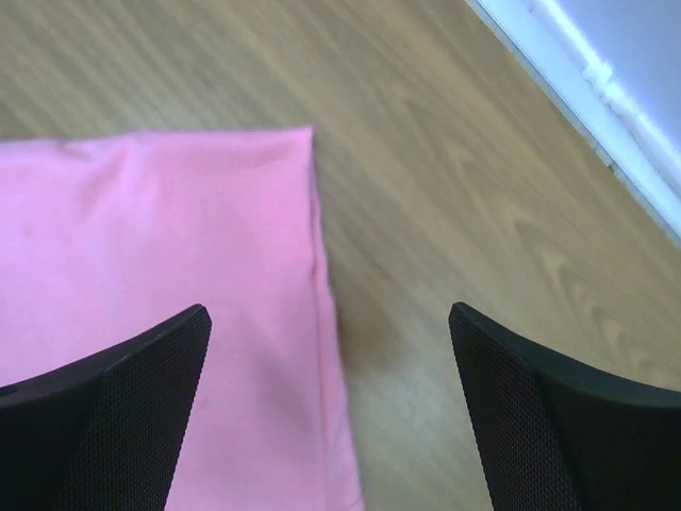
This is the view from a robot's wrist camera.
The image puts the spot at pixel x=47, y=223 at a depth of 20.7 centimetres.
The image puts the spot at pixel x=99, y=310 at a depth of 20.0 centimetres.
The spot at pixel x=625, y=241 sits 23.7 centimetres from the camera.
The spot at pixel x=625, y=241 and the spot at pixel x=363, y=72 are 17.6 centimetres apart.
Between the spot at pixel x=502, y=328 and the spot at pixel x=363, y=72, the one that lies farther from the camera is the spot at pixel x=363, y=72.
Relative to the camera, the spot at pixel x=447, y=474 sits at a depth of 22.3 centimetres.
